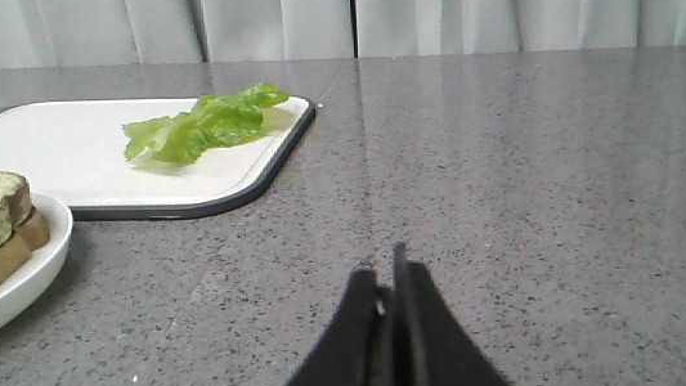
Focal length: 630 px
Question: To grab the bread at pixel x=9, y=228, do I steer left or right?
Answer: Left.

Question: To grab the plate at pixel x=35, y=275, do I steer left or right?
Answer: Left.

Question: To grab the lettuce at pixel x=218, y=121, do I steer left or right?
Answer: Left.

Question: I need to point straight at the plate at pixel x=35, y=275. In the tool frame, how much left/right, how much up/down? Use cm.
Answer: Left by 16.5 cm and down by 9.3 cm.

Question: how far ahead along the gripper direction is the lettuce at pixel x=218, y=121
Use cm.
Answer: Roughly 38.3 cm.

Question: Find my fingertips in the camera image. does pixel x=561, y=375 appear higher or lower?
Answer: Lower.

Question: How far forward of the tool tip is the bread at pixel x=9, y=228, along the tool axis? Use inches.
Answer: Roughly 7.8 in.

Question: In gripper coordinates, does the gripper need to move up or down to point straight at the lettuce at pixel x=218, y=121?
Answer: Down.

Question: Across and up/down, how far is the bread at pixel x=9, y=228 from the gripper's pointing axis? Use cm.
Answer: Left by 19.8 cm and down by 8.9 cm.

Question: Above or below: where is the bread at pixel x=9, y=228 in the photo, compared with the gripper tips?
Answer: Above.

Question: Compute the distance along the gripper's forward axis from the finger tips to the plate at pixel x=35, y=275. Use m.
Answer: Roughly 0.160 m.

